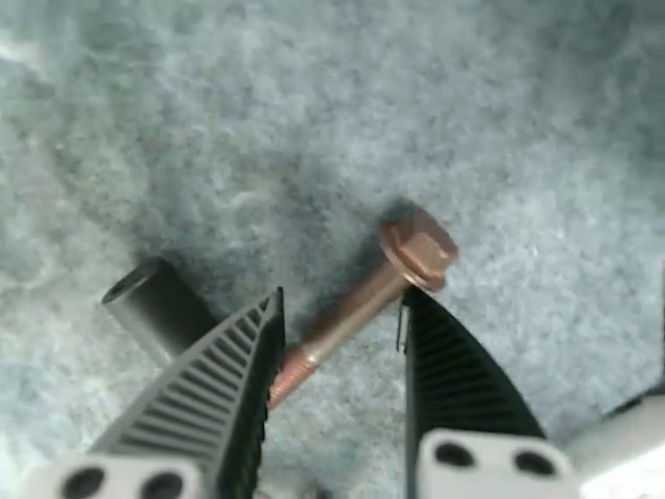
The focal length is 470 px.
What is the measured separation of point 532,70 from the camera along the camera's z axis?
0.354 feet

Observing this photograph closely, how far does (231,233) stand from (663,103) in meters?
0.11

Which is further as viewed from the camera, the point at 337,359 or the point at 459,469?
the point at 337,359

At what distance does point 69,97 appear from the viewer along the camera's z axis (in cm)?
11.9

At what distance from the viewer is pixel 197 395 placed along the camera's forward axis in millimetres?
90

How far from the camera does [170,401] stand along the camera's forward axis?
8.9 cm

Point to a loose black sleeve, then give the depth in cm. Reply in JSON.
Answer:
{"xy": [157, 301], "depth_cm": 12.5}

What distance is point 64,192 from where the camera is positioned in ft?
0.42

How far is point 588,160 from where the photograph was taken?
11.3 centimetres

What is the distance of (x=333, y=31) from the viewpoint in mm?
111

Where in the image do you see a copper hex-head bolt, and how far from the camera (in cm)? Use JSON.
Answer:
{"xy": [416, 246], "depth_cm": 11.2}

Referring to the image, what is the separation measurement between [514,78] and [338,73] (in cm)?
4.1

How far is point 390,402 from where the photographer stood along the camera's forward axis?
14.5 cm

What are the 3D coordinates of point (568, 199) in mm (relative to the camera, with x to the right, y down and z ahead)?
(59, -13, 117)

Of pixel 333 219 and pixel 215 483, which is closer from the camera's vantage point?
pixel 215 483

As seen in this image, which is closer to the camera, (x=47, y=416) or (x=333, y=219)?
(x=333, y=219)

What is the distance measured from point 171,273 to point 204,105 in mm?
46

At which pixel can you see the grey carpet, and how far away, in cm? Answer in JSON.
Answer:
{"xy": [499, 125], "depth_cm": 11.2}

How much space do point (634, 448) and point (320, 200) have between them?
10.5 cm

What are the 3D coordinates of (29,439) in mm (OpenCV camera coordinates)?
(-102, 63, 157)
